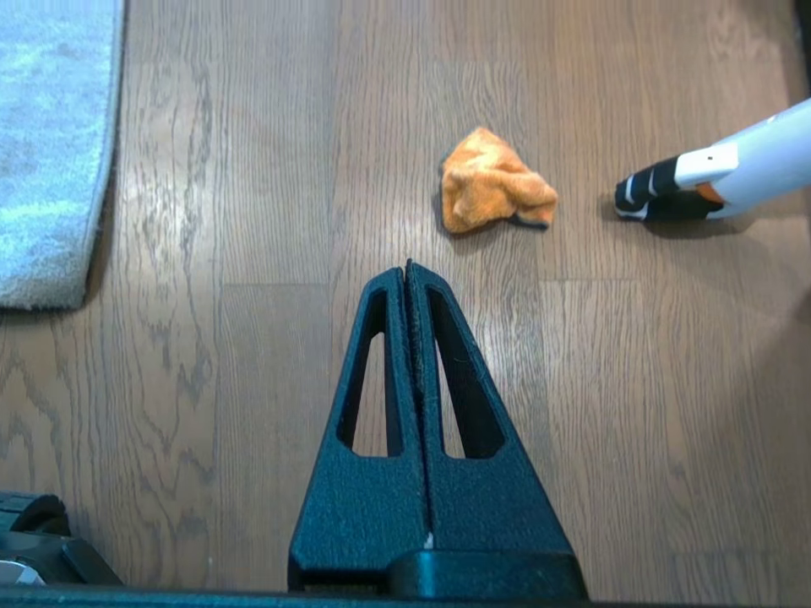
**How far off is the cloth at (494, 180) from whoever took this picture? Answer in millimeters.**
591mm

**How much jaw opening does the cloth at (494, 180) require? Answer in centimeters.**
11.7cm

